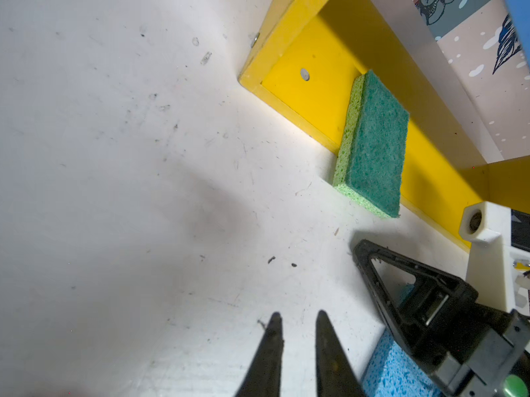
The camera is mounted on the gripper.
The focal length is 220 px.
Find the depth of the dark green sponge @ 373,144. [m] Answer in JSON.
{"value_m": 0.199}

Tell me how to nudge the arm so it's aiming right at the dark green sponge @ 373,144. [m] Answer in JSON. Use signs: + is right and up.
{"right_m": 0.069, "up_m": 0.035}

